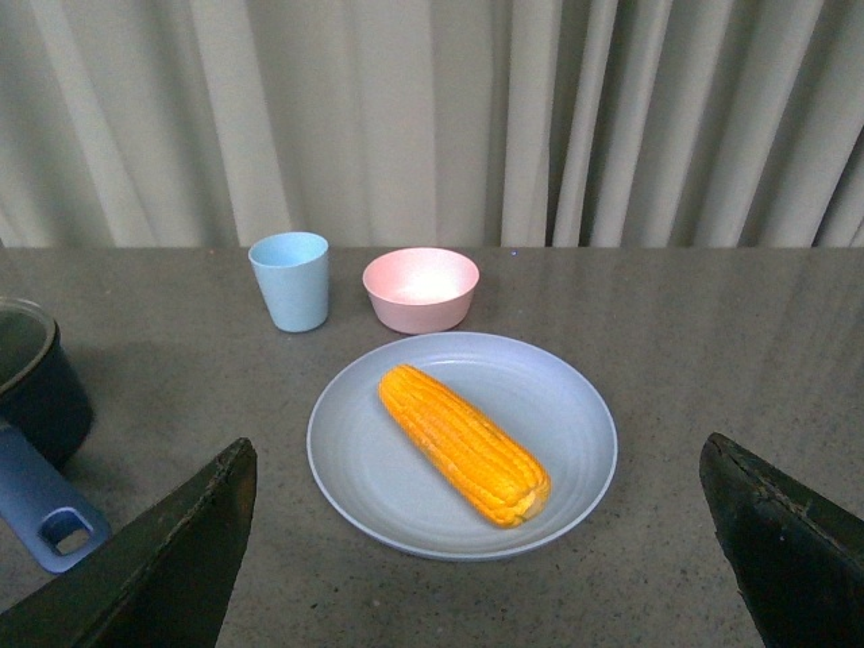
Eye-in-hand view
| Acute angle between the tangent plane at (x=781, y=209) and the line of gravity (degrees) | 3 |
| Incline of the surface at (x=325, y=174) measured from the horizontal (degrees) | 88 |
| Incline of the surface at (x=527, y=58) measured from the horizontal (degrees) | 87 |
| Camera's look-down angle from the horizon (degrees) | 33 |
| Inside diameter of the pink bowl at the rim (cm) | 10.4 |
